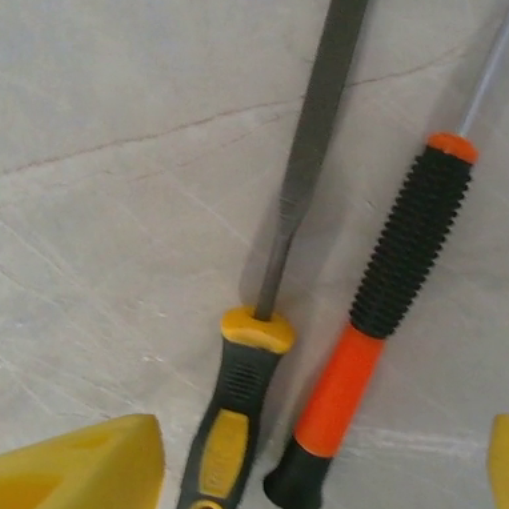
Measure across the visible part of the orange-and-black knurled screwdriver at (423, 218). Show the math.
Real span ≈ 1.3 cm
Edge pixels: (394, 204), (448, 230)
Span in the image = √((448 - 394)² + (230 - 204)²) = 60 px
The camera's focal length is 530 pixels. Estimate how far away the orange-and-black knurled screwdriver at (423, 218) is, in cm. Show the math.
Depth = focal length × real span / span in the image = 530 × 1.3 / 60 = 11.5 cm
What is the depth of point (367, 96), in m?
0.115
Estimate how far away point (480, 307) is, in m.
0.127
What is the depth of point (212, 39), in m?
0.112
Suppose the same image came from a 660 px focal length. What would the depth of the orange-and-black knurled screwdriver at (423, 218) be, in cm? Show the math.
Depth = focal length × real span / span in the image = 660 × 1.3 / 60 = 14.3 cm
